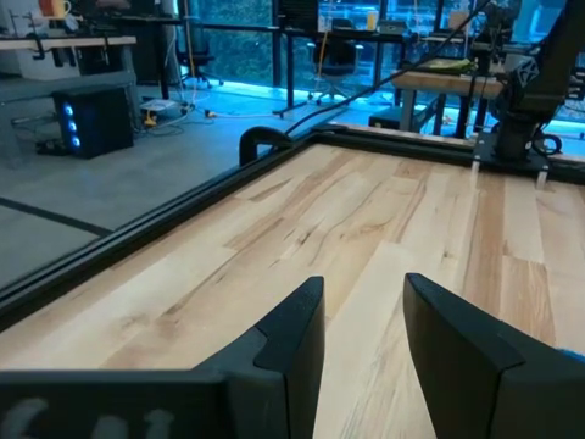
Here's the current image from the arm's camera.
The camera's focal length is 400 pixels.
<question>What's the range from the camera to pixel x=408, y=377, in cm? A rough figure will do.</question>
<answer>Its depth is about 28 cm.</answer>
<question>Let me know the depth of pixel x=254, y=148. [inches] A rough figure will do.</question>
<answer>The camera is 28 in from pixel x=254, y=148.</answer>
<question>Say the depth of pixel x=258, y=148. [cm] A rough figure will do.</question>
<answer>Approximately 72 cm.</answer>
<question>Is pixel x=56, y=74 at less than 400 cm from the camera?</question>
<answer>yes</answer>
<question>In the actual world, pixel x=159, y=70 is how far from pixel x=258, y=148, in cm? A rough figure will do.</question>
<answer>roughly 369 cm</answer>
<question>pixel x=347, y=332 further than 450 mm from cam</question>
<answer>no</answer>
